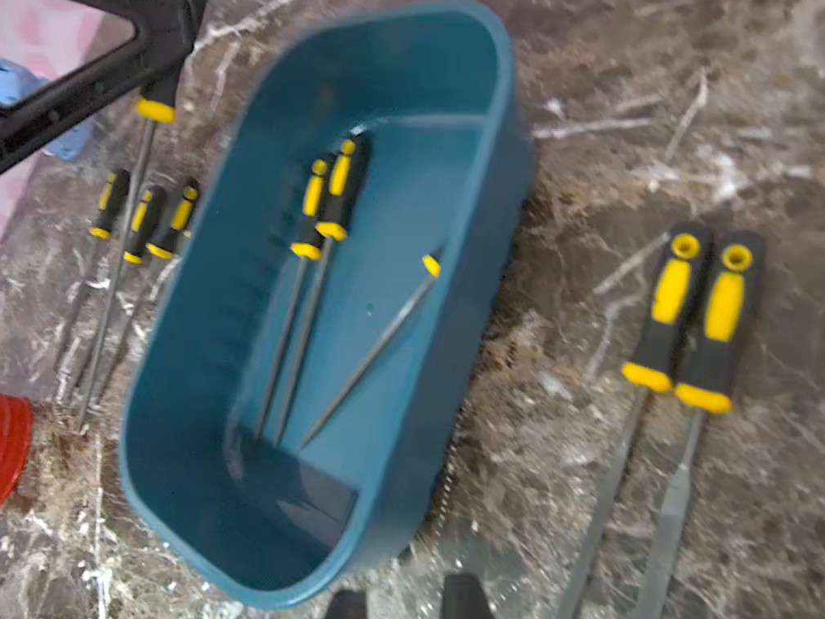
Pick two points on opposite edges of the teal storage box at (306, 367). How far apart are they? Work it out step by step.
True size ≈ 24.4 cm
Edge pixels: (229, 594), (431, 1)
Size in pixels = √((431 - 229)² + (594 - 1)²) = 626 px
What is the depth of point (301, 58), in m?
0.300
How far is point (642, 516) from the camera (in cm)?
19.8
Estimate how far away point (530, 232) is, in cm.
25.8
